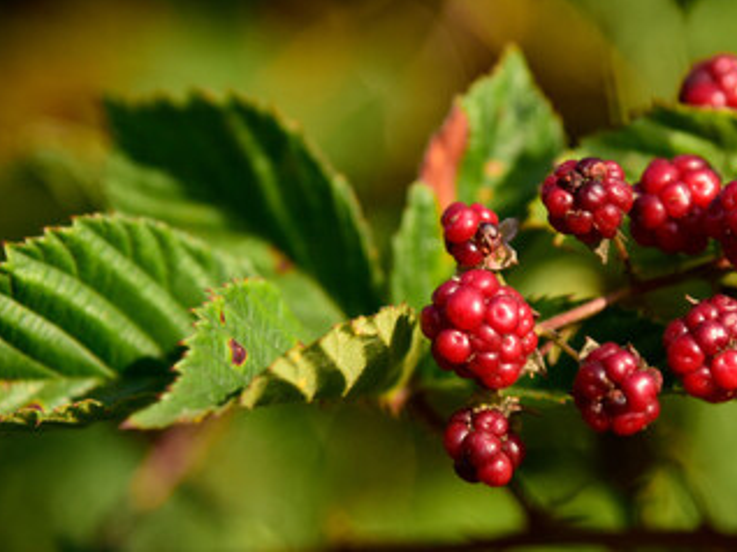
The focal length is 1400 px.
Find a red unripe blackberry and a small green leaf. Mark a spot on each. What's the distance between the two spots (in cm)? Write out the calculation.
Red unripe blackberry: pixel (480, 328), depth ≈ 14.4 cm
Small green leaf: pixel (47, 332), depth ≈ 16.7 cm
Difference across the image ≈ 5.3 cm
Depth difference = 16.7 − 14.4 = 2.3 cm
Distance = √(difference across the image² + depth difference²) = √(5.3² + 2.3²) = 5.8 cm
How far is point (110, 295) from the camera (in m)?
0.17
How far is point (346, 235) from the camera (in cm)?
18.9
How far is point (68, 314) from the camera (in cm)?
17.0
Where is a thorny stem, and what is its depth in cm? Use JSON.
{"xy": [626, 293], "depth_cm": 16.4}
